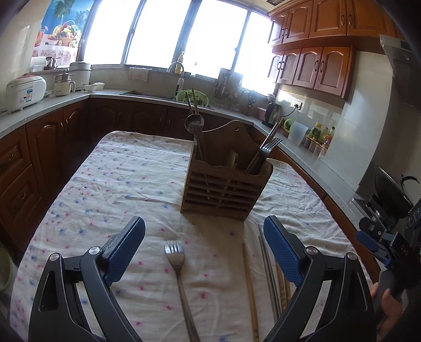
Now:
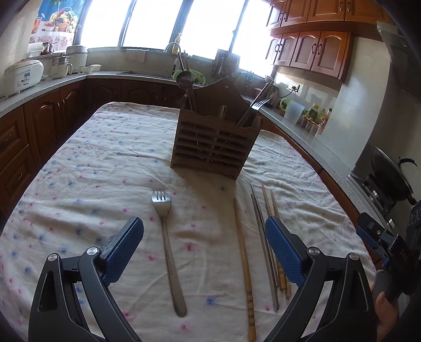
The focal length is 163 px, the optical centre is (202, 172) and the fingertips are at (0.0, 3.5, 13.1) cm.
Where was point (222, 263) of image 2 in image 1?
[233, 307]
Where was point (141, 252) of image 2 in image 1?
[160, 302]
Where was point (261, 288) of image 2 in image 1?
[266, 325]
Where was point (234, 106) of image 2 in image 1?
[244, 150]
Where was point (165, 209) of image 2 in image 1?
[179, 262]
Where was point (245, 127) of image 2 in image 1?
[255, 175]
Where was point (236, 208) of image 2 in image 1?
[244, 254]
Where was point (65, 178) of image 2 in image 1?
[75, 224]
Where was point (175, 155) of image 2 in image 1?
[185, 201]
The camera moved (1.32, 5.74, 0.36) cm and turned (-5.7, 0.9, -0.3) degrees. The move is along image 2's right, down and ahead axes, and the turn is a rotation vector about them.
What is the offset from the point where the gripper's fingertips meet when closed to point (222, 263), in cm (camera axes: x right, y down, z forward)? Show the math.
Match in image 1: (233, 307)
Lens distortion: too large to triangulate
Depth ≈ 17.9 cm
Right of the camera ≈ 2.6 cm
Down from the camera ≈ 11.4 cm
From the fingertips = (right, down, depth) - fingertips = (2.6, 11.4, 17.9) - (0.0, 3.5, 13.1) = (2.6, 7.9, 4.8) cm
If I closed now, would that point be between the fingertips? no
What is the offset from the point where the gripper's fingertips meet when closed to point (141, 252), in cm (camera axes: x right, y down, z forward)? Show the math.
Match in image 1: (160, 302)
Lens distortion: too large to triangulate
Depth ≈ 16.3 cm
Right of the camera ≈ -7.0 cm
Down from the camera ≈ 9.3 cm
From the fingertips = (right, down, depth) - fingertips = (-7.0, 9.3, 16.3) - (0.0, 3.5, 13.1) = (-7.0, 5.8, 3.2) cm
If I closed now, would that point be between the fingertips? no
